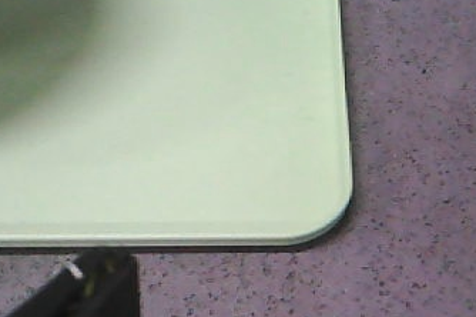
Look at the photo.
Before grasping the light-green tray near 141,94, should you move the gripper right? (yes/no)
No.
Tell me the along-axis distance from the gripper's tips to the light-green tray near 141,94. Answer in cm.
Approx. 28.1 cm.
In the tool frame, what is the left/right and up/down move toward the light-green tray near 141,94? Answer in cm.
Left 10.0 cm and down 6.9 cm.
